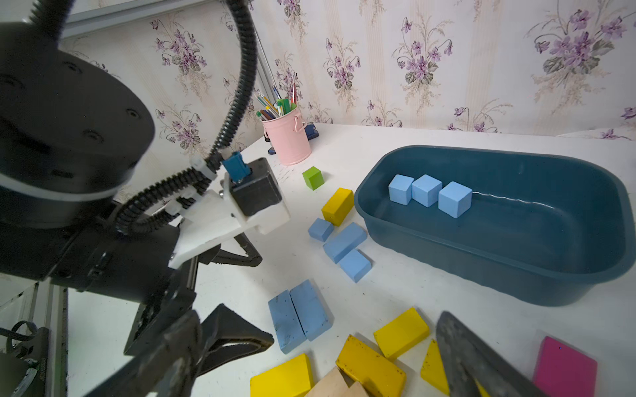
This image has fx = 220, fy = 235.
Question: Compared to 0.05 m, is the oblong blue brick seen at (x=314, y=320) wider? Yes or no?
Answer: No.

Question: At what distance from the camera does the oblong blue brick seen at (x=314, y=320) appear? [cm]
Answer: The z-distance from the camera to the oblong blue brick seen at (x=314, y=320) is 25.2 cm.

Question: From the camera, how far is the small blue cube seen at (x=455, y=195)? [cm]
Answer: The depth of the small blue cube seen at (x=455, y=195) is 30.8 cm.

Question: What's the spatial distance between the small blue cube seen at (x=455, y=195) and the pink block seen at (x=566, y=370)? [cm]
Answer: Measured point to point, the small blue cube seen at (x=455, y=195) and the pink block seen at (x=566, y=370) are 18.7 cm apart.

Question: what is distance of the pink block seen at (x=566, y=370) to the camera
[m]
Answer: Along the camera's viewing axis, the pink block seen at (x=566, y=370) is 0.170 m out.

